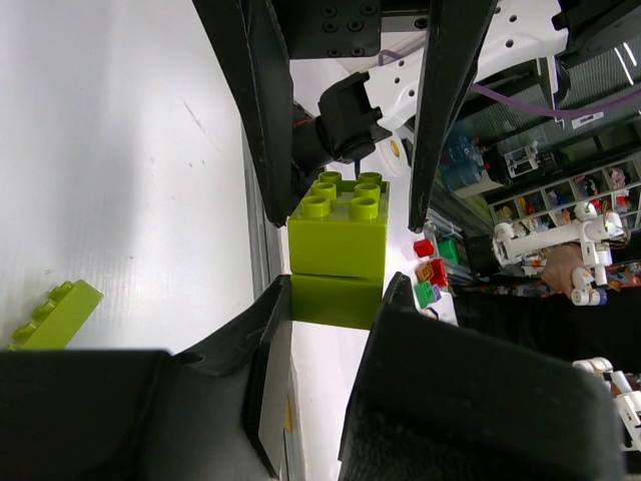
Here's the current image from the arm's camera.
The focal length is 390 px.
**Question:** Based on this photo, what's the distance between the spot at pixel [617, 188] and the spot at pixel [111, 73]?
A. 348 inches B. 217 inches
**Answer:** B

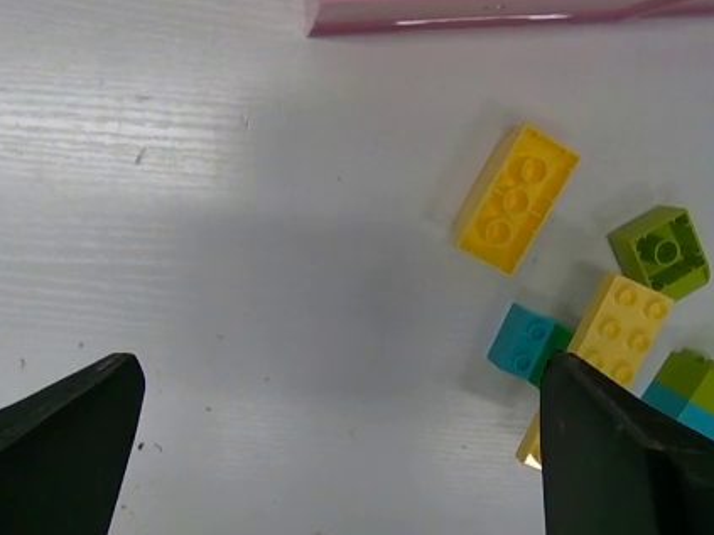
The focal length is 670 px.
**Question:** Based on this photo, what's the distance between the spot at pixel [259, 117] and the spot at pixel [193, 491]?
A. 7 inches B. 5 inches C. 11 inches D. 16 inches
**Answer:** A

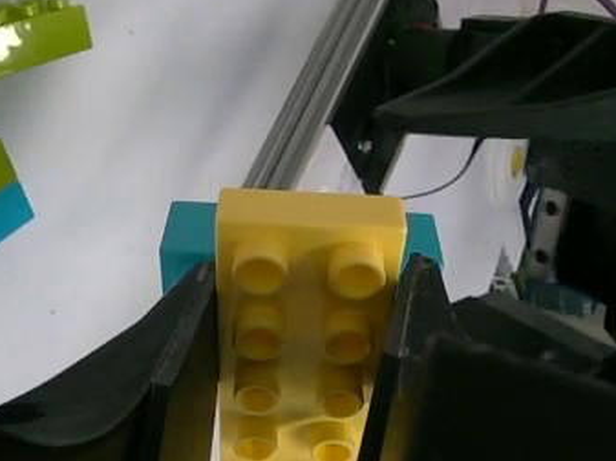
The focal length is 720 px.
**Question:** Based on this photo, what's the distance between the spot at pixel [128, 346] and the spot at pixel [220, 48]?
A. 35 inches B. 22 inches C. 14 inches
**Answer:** C

